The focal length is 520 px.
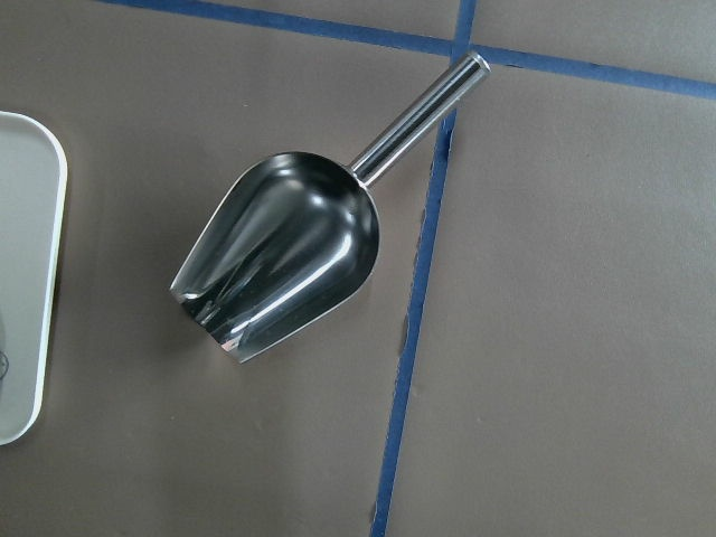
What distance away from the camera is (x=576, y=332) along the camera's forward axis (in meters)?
0.355

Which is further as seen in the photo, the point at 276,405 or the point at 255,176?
the point at 276,405

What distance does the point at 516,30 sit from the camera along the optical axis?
1.103 ft

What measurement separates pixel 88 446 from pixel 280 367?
14.7 cm

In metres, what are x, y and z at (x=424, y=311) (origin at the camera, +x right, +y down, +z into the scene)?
(0.045, 0.031, 0.353)

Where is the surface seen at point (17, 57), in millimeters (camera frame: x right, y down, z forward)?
(-225, -138, 339)

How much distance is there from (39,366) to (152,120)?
184 millimetres

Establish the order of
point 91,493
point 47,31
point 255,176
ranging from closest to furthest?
1. point 255,176
2. point 47,31
3. point 91,493

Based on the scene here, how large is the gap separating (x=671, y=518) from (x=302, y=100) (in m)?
0.388

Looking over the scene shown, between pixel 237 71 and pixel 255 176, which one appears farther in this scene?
pixel 237 71

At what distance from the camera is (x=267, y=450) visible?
362mm

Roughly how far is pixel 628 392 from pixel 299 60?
1.038 feet

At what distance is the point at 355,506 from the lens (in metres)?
0.365

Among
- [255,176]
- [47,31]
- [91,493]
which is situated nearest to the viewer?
[255,176]

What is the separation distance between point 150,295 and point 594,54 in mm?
336

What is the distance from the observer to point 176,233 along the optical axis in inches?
13.76

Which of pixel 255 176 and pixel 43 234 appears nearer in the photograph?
pixel 255 176

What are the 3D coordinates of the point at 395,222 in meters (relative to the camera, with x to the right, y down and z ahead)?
(0.024, -0.030, 0.348)

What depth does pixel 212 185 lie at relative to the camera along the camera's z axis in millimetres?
347

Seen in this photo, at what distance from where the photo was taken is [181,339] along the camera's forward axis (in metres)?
0.356

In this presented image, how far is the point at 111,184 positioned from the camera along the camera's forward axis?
346mm

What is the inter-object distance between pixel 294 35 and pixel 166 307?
0.658ft

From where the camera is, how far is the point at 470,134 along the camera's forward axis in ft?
1.124
